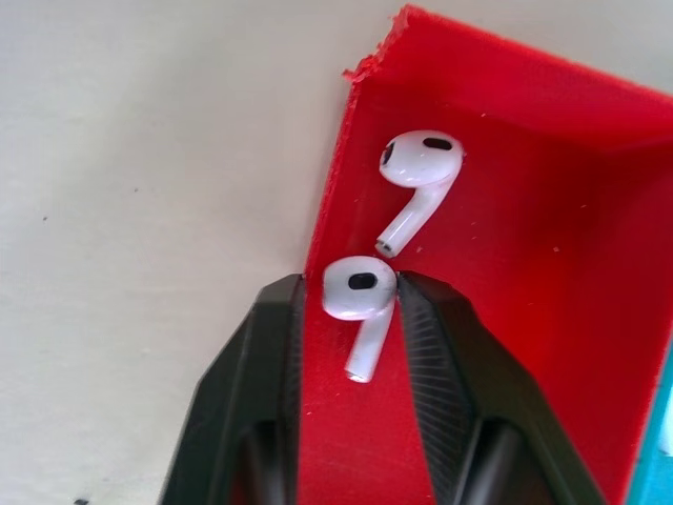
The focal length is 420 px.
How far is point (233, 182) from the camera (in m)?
0.109
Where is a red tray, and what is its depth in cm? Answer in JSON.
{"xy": [548, 263], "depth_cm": 11.3}
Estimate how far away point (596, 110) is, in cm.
9.2
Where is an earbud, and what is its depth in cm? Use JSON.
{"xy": [359, 283], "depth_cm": 10.3}
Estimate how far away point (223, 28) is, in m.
0.105
